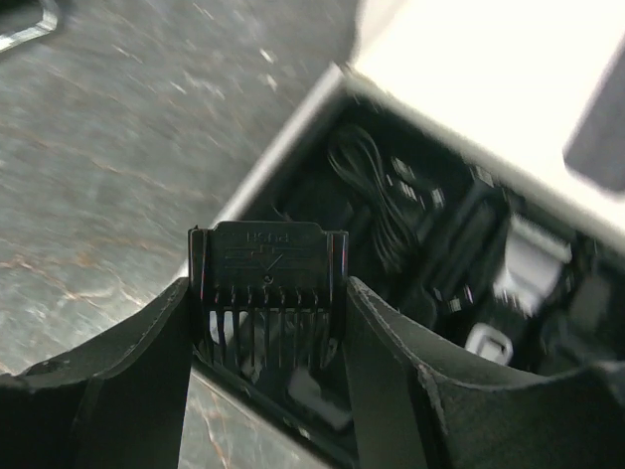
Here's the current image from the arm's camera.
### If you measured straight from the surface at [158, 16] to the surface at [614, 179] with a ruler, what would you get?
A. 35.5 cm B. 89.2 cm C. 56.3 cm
A

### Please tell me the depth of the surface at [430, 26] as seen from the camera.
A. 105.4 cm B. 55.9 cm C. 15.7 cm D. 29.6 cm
D

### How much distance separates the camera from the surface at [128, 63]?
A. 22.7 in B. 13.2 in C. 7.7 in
B

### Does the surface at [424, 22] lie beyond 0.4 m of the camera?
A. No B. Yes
A

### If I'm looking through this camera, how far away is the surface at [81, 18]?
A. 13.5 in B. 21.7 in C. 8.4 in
A

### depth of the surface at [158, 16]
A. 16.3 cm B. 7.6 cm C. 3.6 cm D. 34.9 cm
D

